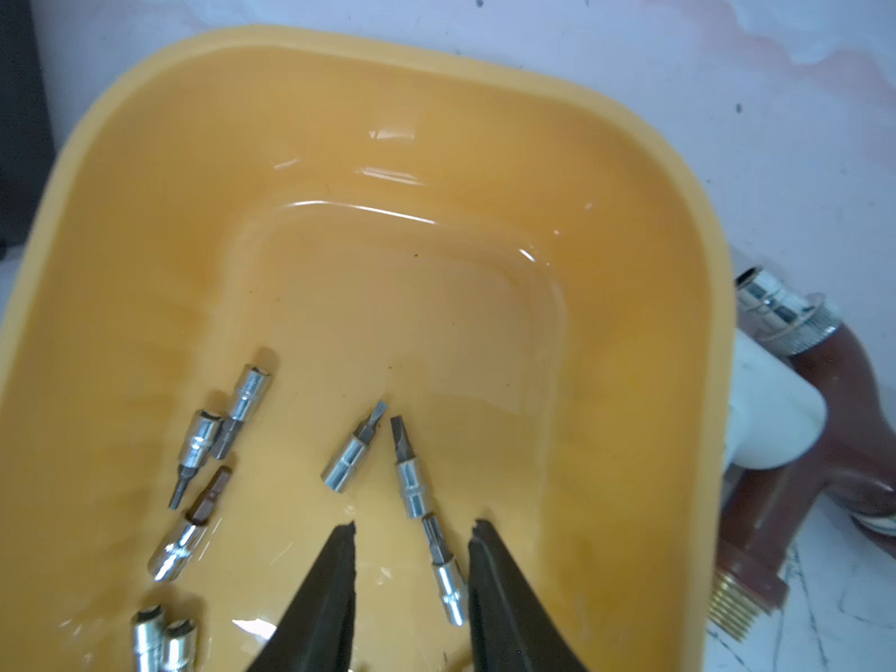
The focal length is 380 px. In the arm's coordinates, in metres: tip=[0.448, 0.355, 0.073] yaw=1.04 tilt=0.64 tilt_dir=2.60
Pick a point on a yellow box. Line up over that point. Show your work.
Yellow box: pixel (419, 227)
Spot straight below the gripper: (408, 499)
Gap right in the image ~ 0.003 m
Gap up in the image ~ 0.096 m
Image right, in the arm's axes = (cos(yaw), sin(yaw)) = (cos(1.04), sin(1.04)) = (0.506, 0.862)
Image up, in the arm's axes = (-sin(yaw), cos(yaw)) = (-0.862, 0.506)
Move = gap right * image right + gap up * image up = 0.003 * (0.506, 0.862) + 0.096 * (-0.862, 0.506) = (-0.081, 0.051) m
Target = tip + move = (0.448, 0.355) + (-0.081, 0.051) = (0.367, 0.406) m
Distance to move = sqrt((-0.081)**2 + 0.051**2) = 0.096 m
Already lined up (within 0.02 m)? 0.096 >= 0.02, so no
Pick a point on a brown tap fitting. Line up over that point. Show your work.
Brown tap fitting: pixel (773, 498)
Spot straight below the gripper: (408, 499)
Gap right in the image ~ 0.120 m
Gap up in the image ~ 0.005 m
Image right, in the arm's axes = (cos(yaw), sin(yaw)) = (cos(1.04), sin(1.04)) = (0.506, 0.862)
Image up, in the arm's axes = (-sin(yaw), cos(yaw)) = (-0.862, 0.506)
Move = gap right * image right + gap up * image up = 0.120 * (0.506, 0.862) + 0.005 * (-0.862, 0.506) = (0.056, 0.106) m
Target = tip + move = (0.448, 0.355) + (0.056, 0.106) = (0.504, 0.461) m
Distance to move = sqrt(0.056**2 + 0.106**2) = 0.120 m
Already lined up (within 0.02 m)? 0.120 >= 0.02, so no
